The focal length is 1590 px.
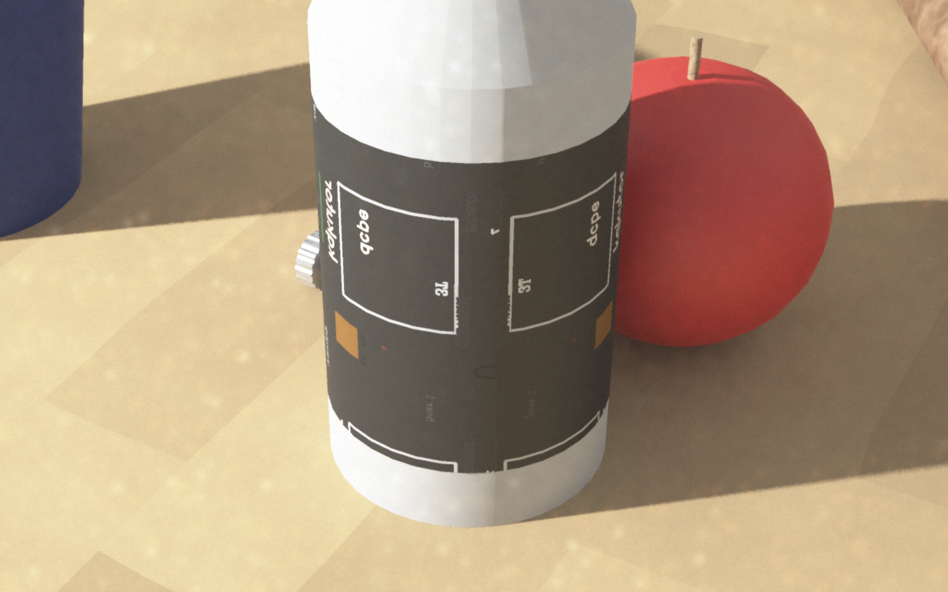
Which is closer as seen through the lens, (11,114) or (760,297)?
(760,297)

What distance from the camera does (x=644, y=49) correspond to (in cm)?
51.3

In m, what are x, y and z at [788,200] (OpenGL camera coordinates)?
(0.068, 0.021, -0.347)

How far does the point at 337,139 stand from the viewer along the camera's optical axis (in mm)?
291

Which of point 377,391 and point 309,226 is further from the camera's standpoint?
point 309,226

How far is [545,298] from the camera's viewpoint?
0.988 feet

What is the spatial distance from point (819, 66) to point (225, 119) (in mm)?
187

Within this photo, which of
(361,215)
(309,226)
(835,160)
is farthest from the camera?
(835,160)

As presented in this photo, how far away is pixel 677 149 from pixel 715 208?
0.049 ft

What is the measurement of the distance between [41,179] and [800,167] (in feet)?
0.65

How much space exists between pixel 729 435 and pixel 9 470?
0.16 m

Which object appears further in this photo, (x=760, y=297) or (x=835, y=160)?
(x=835, y=160)

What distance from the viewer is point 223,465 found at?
1.134ft

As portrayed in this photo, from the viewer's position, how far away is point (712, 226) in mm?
341

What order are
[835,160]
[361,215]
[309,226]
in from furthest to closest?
[835,160] → [309,226] → [361,215]

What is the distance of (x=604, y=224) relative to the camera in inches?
11.96

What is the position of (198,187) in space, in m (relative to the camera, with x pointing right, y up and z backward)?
(-0.076, 0.030, -0.440)

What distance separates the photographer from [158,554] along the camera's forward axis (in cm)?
32.3

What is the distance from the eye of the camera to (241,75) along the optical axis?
1.625 ft

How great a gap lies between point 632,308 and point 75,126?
0.17 metres

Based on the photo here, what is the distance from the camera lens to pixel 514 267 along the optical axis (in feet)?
0.96

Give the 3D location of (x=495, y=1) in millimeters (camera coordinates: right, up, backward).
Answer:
(4, 50, -271)

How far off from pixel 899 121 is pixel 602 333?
19.4 centimetres
